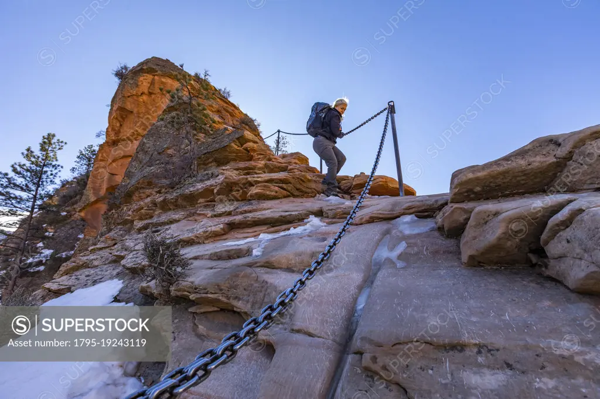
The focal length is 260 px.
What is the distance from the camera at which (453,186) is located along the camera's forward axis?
365 centimetres

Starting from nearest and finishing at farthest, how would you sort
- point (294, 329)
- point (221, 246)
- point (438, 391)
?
point (438, 391)
point (294, 329)
point (221, 246)

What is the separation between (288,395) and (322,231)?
3.18 meters

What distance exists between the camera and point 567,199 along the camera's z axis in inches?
95.9

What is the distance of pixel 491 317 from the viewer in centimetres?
206

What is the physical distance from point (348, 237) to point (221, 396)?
2.85 metres

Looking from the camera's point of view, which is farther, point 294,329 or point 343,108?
point 343,108

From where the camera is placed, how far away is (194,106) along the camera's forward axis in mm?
13070

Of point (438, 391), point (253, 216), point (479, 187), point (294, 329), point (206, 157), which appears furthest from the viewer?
point (206, 157)

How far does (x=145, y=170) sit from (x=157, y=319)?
1063 cm

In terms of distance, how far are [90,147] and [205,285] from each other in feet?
98.8

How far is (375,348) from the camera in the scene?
2109 mm

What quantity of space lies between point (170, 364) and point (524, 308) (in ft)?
12.4

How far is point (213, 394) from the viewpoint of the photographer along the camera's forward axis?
8.31 ft

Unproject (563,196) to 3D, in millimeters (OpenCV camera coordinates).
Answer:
(2629, -26, 2592)

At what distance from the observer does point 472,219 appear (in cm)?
296

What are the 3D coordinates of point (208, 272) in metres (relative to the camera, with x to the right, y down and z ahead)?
(-1.44, 1.16, 4.10)

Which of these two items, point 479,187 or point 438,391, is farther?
point 479,187

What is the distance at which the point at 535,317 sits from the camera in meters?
1.94

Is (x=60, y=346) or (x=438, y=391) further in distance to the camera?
(x=60, y=346)

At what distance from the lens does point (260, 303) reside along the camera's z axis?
3418 millimetres

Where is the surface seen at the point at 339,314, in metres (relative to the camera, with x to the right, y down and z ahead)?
(0.42, 1.23, 2.77)

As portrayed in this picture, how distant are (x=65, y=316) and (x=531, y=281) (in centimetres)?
708
